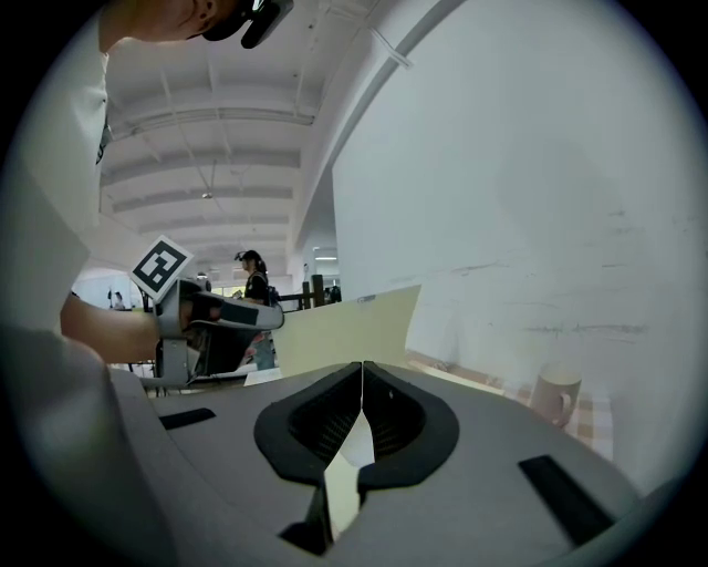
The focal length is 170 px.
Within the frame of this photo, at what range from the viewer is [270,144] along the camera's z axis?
2.356 metres

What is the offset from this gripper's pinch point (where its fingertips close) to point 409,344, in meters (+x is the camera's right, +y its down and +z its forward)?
(0.205, 0.202, 0.525)

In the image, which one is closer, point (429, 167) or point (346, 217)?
point (429, 167)

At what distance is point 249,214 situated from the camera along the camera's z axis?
14.054 feet

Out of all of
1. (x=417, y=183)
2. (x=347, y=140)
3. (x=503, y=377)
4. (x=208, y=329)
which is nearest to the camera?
(x=208, y=329)

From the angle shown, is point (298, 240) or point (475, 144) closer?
point (475, 144)

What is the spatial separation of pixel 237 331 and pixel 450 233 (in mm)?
536

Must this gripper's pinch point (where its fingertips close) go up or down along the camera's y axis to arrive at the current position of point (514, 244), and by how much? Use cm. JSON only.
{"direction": "up", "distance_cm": 13.6}

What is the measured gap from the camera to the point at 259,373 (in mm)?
499

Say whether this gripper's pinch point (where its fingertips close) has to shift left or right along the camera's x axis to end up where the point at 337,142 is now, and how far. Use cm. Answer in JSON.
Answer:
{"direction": "left", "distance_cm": 16.5}

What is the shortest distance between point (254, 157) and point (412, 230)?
372.7cm

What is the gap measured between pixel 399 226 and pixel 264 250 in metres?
5.934

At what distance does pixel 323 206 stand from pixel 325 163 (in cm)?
87.3

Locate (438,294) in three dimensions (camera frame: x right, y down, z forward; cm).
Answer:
(24.9, 4.1, 50.3)

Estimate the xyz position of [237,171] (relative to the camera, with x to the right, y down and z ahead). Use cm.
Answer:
(-254.6, -228.2, 263.8)

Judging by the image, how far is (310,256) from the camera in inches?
180.95

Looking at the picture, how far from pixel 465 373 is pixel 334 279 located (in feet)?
15.512

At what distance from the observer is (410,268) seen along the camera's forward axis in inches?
23.97

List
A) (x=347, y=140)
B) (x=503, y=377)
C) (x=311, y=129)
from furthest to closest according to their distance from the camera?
1. (x=311, y=129)
2. (x=347, y=140)
3. (x=503, y=377)

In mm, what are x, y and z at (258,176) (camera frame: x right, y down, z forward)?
(-2274, -2335, 3047)

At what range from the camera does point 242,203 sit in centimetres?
369.0

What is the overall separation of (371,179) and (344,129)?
59.1cm

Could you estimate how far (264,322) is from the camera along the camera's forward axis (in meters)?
0.179

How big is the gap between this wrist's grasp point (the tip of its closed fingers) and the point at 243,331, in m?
0.150

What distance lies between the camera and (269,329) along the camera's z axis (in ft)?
0.595

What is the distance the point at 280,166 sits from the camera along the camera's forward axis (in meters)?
2.838

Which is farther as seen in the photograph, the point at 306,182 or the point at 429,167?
the point at 306,182
